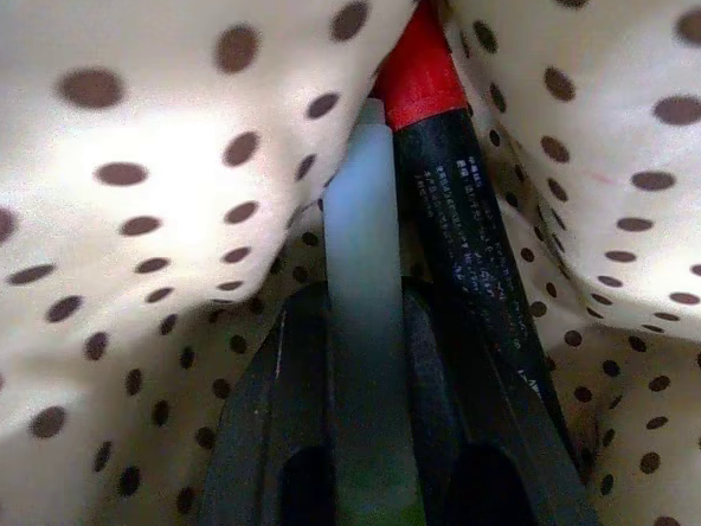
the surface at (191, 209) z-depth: 6.3 cm
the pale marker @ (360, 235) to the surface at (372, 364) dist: 2.4 cm
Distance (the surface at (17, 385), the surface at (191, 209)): 3.4 cm
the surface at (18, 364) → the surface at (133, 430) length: 2.3 cm
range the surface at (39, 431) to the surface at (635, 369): 10.9 cm
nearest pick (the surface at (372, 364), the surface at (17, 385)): the surface at (17, 385)
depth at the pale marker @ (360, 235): 8.6 cm
